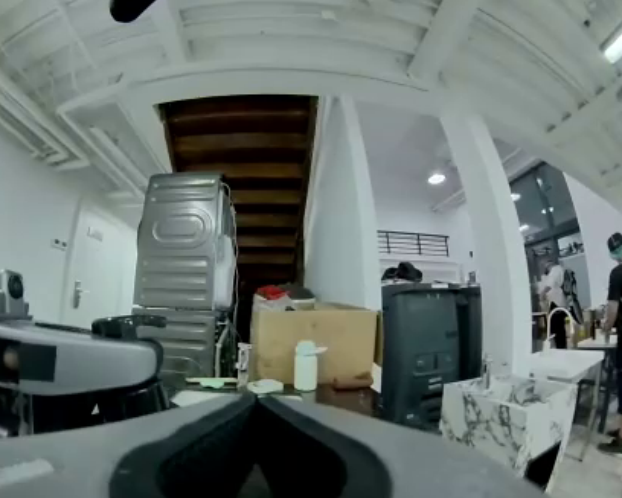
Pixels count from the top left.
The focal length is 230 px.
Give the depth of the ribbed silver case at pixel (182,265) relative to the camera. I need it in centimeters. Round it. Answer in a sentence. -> The ribbed silver case at pixel (182,265) is at a depth of 112 centimeters.
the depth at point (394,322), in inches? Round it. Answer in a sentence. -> The camera sees point (394,322) at a depth of 55 inches.
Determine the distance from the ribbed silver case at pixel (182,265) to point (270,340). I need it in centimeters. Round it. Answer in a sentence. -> The distance separating the ribbed silver case at pixel (182,265) and point (270,340) is roughly 66 centimeters.
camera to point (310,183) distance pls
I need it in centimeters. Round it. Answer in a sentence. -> In this image, the depth of point (310,183) is roughly 259 centimeters.
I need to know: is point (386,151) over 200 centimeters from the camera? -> yes
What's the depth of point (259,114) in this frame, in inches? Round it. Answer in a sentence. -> Point (259,114) is at a depth of 69 inches.
